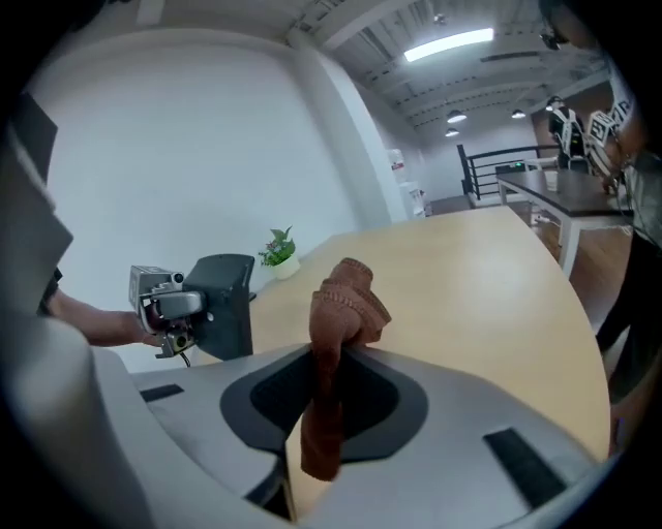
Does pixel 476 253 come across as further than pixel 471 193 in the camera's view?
No

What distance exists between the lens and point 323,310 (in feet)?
0.32

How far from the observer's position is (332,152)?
118.4 centimetres

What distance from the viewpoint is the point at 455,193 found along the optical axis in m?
3.72

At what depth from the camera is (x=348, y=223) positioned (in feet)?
4.16

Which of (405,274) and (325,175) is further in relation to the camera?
(325,175)

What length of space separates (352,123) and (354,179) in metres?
0.48

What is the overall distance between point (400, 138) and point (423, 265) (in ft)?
13.48

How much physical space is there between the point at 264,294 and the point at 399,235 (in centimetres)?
62.6

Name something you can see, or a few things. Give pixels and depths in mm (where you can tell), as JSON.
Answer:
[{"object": "calculator", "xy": [223, 305]}, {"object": "cloth", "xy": [338, 309], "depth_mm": 98}]

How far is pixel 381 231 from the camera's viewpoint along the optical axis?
2.424 feet

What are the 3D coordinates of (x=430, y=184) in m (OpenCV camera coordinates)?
(3.035, -2.385, 4.002)

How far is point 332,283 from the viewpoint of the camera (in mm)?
108

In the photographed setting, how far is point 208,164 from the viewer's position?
55.7 cm

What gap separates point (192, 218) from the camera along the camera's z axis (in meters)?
0.53

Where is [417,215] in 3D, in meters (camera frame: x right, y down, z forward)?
(1.118, -0.613, 1.835)

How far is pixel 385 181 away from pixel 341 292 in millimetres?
1487
